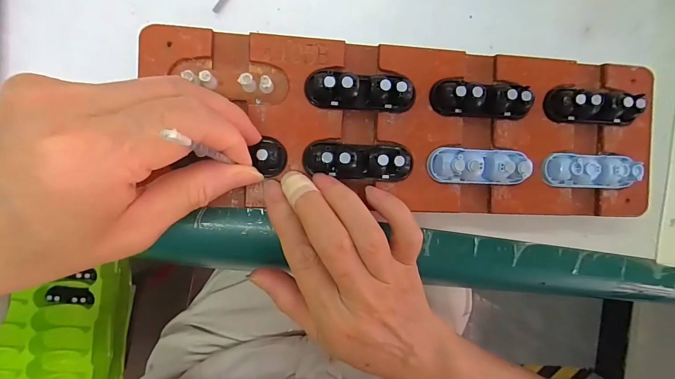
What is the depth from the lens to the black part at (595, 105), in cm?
20.5
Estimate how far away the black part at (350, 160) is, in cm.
18.9
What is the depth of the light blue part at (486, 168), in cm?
19.7
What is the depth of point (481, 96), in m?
0.189
